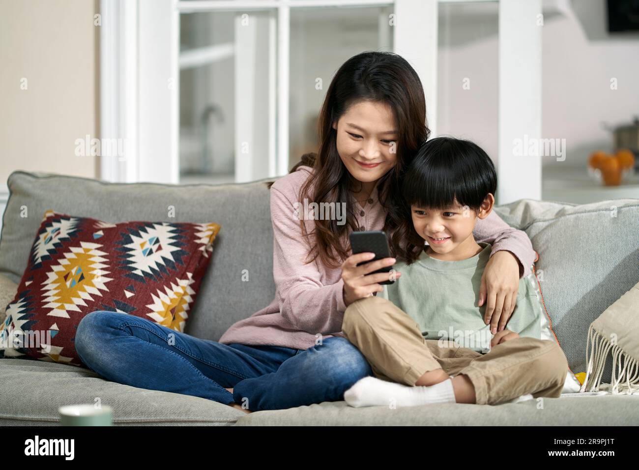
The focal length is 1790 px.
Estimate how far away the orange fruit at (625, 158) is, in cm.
646.9
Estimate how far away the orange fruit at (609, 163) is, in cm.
635.9
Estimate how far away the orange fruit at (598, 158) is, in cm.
642.4
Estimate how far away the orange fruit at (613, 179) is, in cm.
642.7
